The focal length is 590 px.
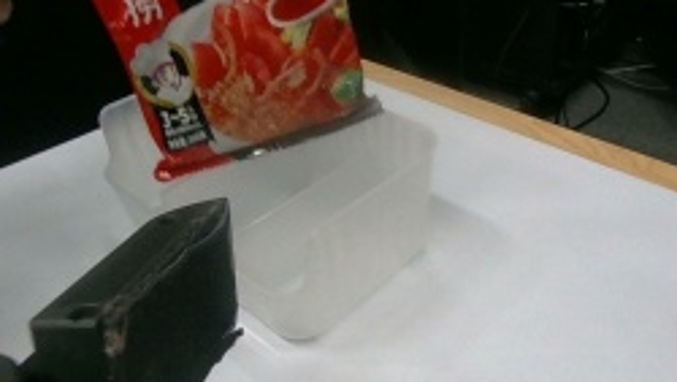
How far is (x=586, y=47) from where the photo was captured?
1828 millimetres

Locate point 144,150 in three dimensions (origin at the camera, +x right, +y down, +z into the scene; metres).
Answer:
(-0.150, -0.032, 0.484)

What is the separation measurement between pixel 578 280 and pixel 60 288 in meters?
0.361

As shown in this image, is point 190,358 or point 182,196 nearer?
point 190,358

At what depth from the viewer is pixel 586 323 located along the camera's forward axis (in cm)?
34.9

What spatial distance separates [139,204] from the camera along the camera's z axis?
43.1 cm

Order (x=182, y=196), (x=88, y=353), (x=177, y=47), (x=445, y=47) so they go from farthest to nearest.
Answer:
(x=445, y=47) > (x=182, y=196) > (x=177, y=47) > (x=88, y=353)

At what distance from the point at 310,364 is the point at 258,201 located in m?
0.154

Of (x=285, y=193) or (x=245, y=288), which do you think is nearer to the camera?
(x=245, y=288)

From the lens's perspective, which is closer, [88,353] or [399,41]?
[88,353]

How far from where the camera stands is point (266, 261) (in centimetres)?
38.4

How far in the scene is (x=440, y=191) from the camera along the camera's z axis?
0.478m

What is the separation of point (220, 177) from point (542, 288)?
23.9 centimetres

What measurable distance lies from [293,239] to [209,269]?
12.01 inches

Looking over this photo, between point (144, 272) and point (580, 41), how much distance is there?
1.947 meters

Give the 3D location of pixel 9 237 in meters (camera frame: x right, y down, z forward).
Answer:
(-0.258, 0.037, 0.498)

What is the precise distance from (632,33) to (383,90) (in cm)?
180.4

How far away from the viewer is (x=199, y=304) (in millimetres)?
85

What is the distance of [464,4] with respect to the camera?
5.097 feet

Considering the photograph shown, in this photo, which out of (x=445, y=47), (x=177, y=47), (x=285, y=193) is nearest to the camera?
(x=177, y=47)

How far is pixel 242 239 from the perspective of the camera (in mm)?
366

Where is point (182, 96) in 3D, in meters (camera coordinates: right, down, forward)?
(-0.092, -0.057, 0.370)

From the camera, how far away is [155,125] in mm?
374
